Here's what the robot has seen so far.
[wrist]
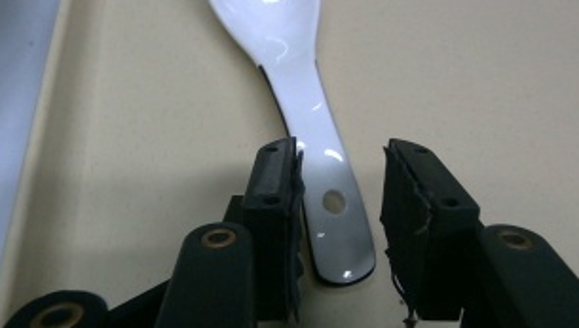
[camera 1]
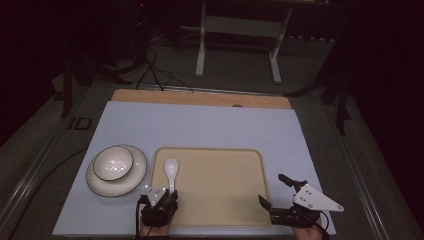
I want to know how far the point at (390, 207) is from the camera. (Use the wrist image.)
The distance between the lens and the point at (390, 207) is 3.8 inches.
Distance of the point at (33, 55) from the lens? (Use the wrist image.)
The camera is separated from the point at (33, 55) by 5.1 inches.
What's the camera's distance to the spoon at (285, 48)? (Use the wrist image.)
In camera coordinates, the spoon at (285, 48) has a depth of 5.4 inches.
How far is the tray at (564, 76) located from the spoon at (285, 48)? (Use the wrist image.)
The vector from the tray at (564, 76) to the spoon at (285, 48) has a length of 5.1 inches.
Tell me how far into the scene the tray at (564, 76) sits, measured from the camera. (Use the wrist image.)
The z-distance from the camera to the tray at (564, 76) is 7.0 inches.
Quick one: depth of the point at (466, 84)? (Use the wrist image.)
The range from the camera to the point at (466, 84) is 6.3 inches.
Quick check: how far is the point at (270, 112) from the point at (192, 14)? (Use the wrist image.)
The distance of the point at (270, 112) from the point at (192, 14) is about 2.0 inches.
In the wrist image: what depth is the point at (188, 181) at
The distance from the camera to the point at (188, 181) is 4.5 inches.
